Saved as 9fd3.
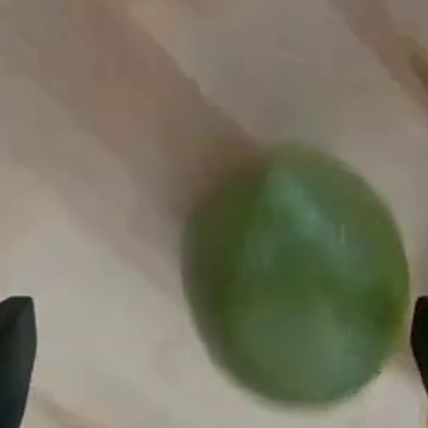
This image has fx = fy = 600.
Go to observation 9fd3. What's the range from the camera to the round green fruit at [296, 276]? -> Approximately 13.9 centimeters
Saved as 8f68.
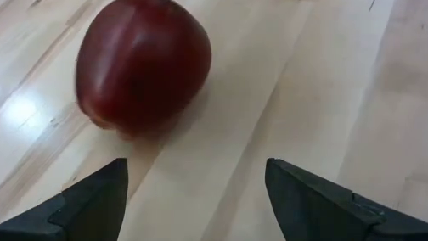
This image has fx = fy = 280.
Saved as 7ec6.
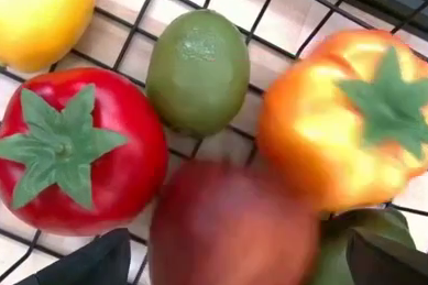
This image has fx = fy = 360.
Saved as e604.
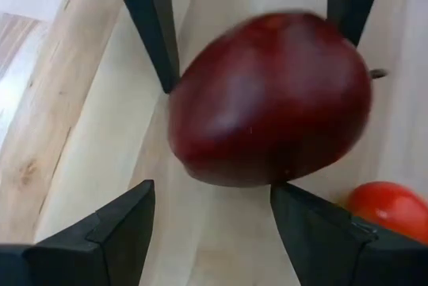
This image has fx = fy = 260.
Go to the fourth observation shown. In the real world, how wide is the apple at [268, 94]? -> Approximately 7.3 centimeters
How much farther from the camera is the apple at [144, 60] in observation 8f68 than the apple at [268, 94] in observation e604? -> 4.5 centimeters
